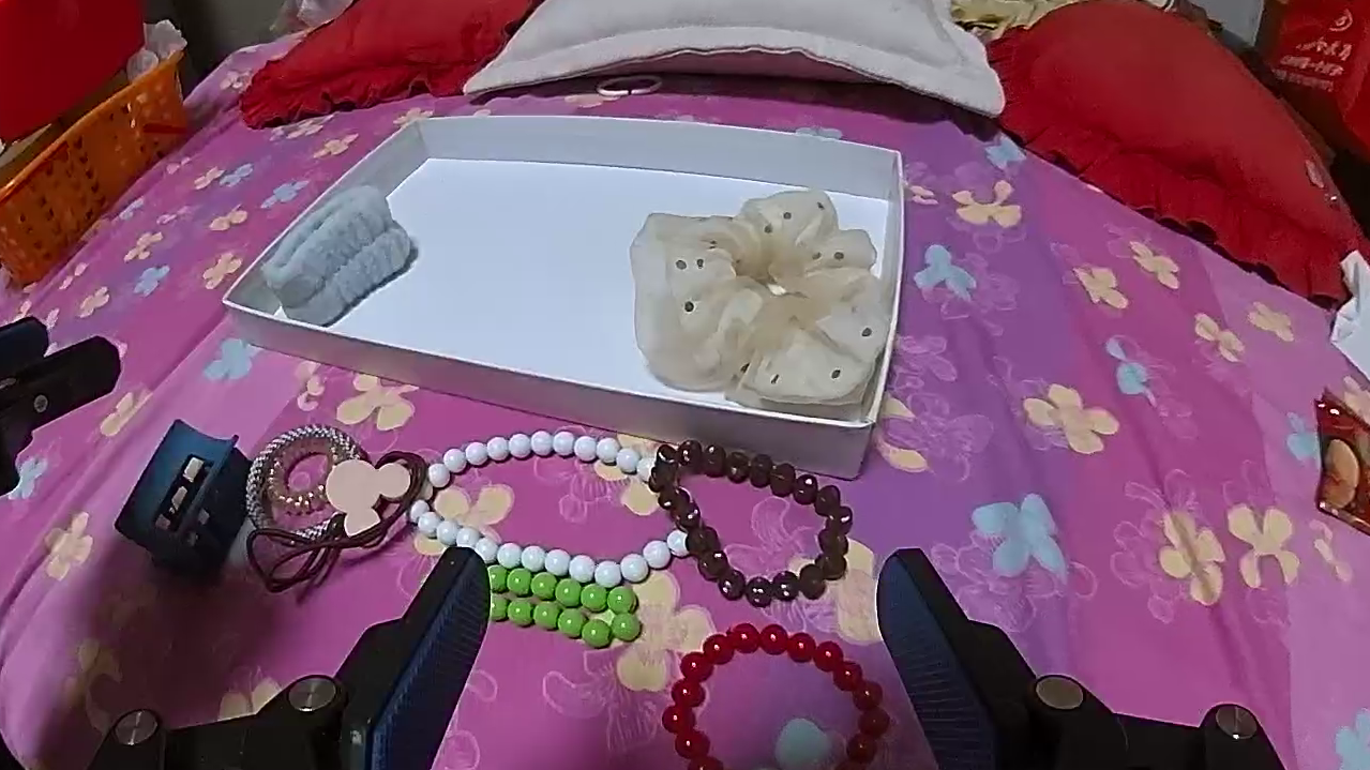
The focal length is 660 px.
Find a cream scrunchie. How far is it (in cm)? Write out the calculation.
Pixel: (765, 303)
Endpoints: (635, 310), (883, 293)
Size in the image = √((883 − 635)² + (310 − 293)²) = 249 px
Actual size ≈ 10.3 cm
Depth = focal length × actual size ÷ size in the image = 660 × 10.3 ÷ 249 = 27.3 cm
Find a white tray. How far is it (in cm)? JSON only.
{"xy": [509, 308], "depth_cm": 32.1}
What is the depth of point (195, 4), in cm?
123.3
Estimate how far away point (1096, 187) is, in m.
0.382
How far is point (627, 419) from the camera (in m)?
0.255
